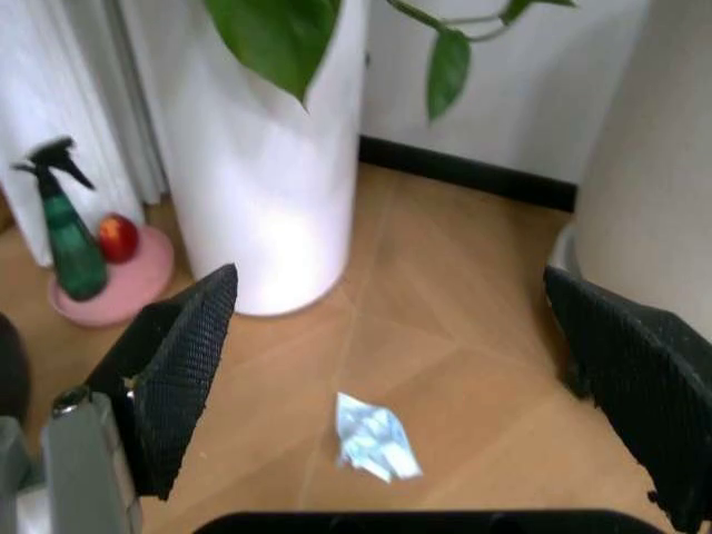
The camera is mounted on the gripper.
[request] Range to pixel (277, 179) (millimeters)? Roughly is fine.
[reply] 538 mm
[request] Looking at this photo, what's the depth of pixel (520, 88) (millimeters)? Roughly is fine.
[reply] 851 mm
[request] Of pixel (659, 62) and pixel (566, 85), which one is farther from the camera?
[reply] Pixel (566, 85)
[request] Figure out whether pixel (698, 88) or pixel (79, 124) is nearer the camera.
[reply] Pixel (698, 88)
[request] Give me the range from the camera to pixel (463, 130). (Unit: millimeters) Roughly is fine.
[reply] 936 mm
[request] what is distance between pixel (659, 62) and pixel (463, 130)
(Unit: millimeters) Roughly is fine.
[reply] 508 mm
